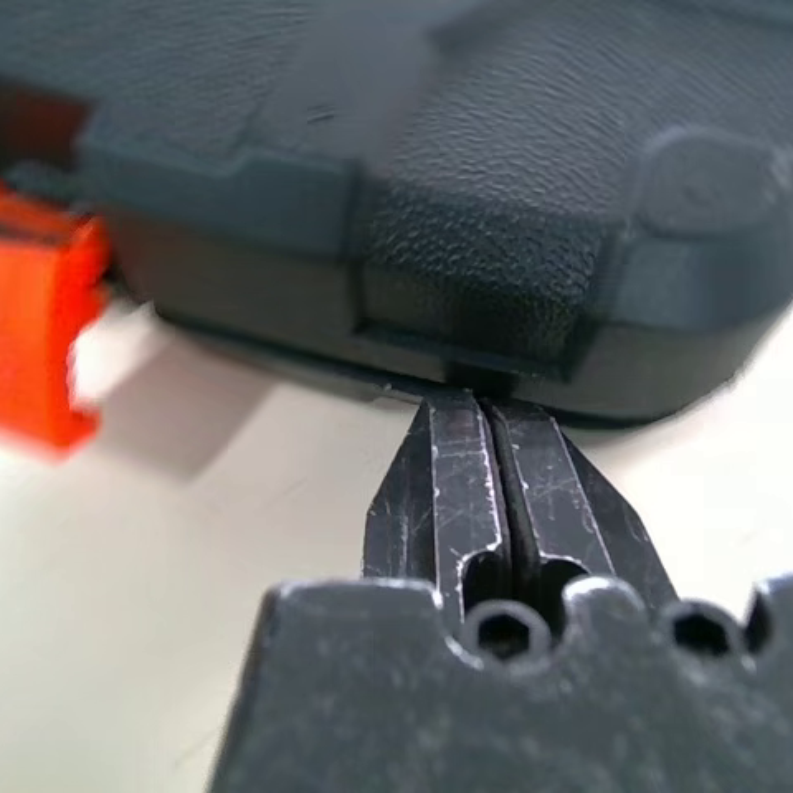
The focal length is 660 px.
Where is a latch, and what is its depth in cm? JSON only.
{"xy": [0, 316], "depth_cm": 9.3}
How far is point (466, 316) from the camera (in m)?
0.09
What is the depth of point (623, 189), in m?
0.08
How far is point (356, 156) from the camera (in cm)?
8.4
